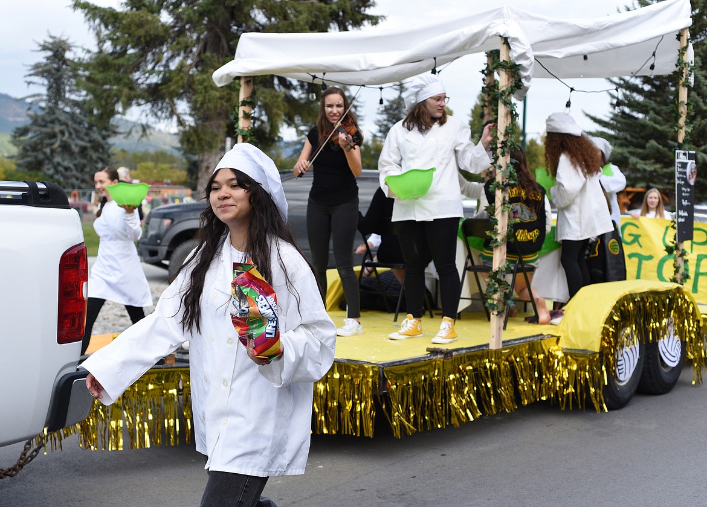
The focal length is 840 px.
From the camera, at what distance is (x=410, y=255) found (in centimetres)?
605

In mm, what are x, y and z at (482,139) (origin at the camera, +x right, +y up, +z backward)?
(949, 838, -6160)

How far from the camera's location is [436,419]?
499cm

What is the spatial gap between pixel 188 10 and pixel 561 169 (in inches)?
977

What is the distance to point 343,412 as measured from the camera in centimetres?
475

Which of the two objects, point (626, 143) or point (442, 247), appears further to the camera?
point (626, 143)

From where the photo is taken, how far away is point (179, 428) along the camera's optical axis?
5.43m

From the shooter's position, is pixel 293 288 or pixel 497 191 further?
pixel 497 191

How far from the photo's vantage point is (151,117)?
32219 mm

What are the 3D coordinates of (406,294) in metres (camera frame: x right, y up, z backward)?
(0.38, -0.29, -6.01)

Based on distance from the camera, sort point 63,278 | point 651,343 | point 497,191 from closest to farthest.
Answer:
point 63,278 < point 497,191 < point 651,343

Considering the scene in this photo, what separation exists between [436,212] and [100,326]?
5786mm

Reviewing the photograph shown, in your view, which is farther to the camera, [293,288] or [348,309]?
[348,309]

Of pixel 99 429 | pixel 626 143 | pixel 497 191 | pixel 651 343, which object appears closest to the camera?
pixel 99 429

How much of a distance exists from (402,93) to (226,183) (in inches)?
170

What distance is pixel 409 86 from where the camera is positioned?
599 cm

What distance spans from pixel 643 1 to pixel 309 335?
29.2 metres

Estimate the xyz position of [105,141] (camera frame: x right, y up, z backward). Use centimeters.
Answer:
(-1713, 774, -5781)

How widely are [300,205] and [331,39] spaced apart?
5.49 meters

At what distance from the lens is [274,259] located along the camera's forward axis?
288 centimetres

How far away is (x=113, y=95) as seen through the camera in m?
31.1

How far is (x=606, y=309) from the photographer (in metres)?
5.71

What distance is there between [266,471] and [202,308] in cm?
60
